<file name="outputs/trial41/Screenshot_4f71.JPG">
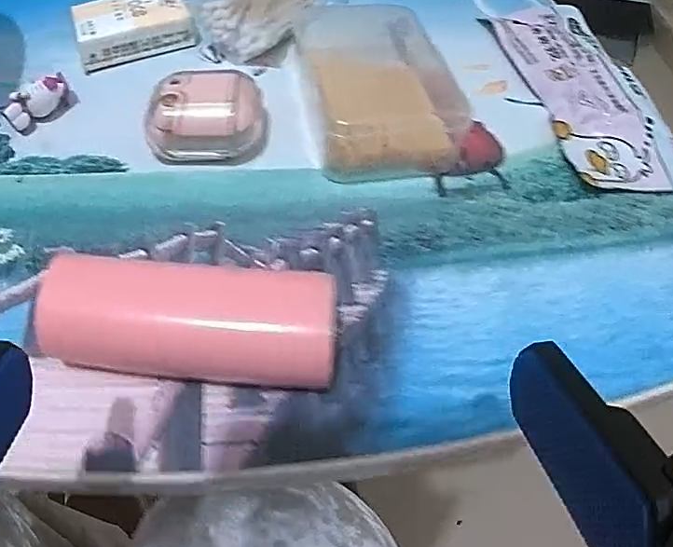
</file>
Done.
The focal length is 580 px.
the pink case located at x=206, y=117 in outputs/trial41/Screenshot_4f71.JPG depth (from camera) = 0.21 meters
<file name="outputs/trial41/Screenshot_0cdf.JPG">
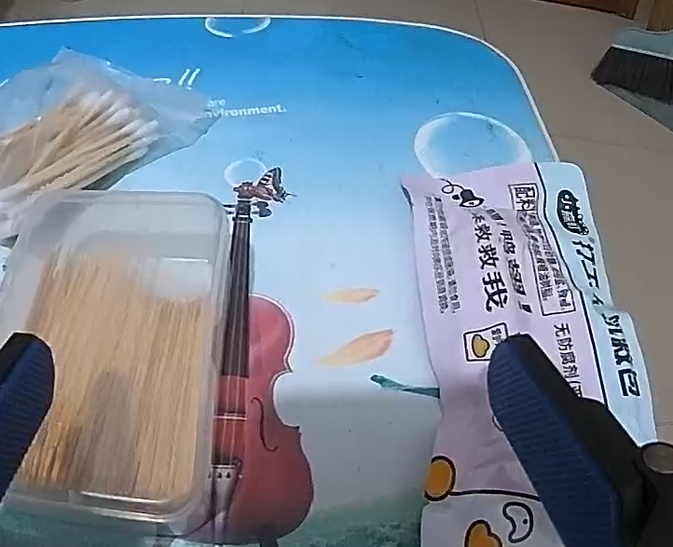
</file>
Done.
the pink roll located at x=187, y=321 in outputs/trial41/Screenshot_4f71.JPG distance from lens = 0.15 meters
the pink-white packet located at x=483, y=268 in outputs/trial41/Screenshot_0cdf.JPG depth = 0.17 meters
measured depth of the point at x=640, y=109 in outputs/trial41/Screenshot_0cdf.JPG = 1.14 meters
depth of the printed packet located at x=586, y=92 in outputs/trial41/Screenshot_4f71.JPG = 0.26 meters
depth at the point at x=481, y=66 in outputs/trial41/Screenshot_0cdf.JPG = 0.26 meters
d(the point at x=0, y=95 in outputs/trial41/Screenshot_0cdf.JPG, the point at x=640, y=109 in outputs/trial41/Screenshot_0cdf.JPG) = 1.30 meters
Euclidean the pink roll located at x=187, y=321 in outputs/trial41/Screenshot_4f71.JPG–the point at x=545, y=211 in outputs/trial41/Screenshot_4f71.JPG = 0.15 meters
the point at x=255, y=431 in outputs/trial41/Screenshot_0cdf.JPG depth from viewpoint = 0.15 meters
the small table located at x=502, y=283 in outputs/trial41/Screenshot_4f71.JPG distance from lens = 0.20 meters
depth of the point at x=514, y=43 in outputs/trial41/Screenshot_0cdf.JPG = 1.25 meters
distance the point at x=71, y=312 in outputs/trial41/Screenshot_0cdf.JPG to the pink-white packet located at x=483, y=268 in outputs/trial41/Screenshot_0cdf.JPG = 0.12 meters
